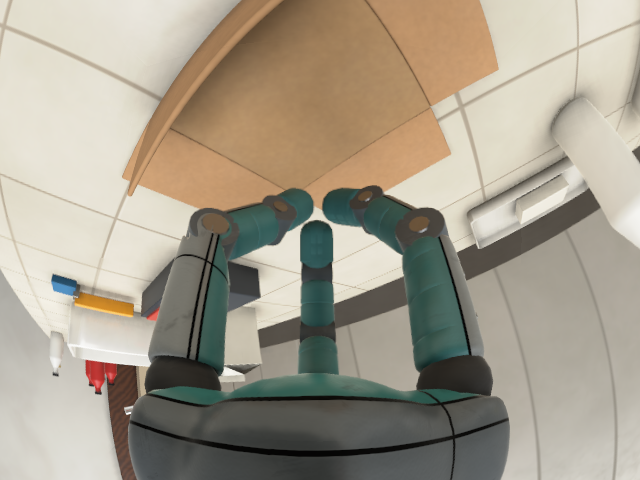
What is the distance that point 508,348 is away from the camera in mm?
404

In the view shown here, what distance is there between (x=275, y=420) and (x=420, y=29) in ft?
0.589

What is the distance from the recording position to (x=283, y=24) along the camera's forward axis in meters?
0.100

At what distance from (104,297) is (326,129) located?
507 mm

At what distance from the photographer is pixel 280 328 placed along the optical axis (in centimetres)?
173.3

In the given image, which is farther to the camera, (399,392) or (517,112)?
(517,112)

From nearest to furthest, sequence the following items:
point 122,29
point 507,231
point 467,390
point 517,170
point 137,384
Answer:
point 467,390
point 122,29
point 517,170
point 507,231
point 137,384

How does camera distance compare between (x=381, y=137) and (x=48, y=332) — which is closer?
(x=381, y=137)

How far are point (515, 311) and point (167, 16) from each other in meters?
0.654

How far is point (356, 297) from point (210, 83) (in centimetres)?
140.4

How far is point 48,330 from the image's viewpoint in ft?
1.929

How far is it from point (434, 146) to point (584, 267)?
0.495 m

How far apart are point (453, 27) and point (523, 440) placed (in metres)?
0.689

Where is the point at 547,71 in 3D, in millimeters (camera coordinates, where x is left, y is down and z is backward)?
(-199, -148, -125)

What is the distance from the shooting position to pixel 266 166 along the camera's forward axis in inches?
7.59

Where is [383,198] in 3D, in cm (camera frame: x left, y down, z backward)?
(-2.6, -1.7, -10.1)

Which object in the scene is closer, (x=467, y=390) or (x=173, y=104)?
(x=467, y=390)

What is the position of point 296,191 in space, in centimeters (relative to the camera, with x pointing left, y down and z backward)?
(1.1, -2.3, -12.2)

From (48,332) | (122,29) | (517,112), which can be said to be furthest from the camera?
(48,332)

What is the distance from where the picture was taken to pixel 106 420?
876 mm

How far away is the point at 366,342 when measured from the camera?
0.622m

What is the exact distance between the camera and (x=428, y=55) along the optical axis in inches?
4.88

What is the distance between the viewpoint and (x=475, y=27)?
0.102 m
